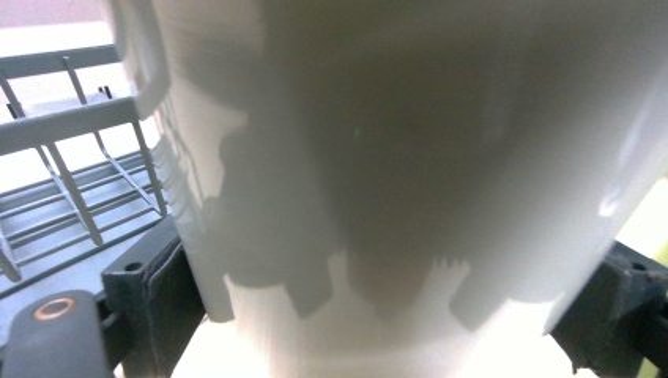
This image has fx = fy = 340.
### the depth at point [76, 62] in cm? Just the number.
18.4

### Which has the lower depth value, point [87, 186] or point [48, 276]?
point [48, 276]

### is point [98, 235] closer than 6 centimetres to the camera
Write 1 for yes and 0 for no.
0

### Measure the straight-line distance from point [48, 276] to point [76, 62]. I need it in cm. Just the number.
11.3

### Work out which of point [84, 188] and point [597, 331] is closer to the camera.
point [597, 331]

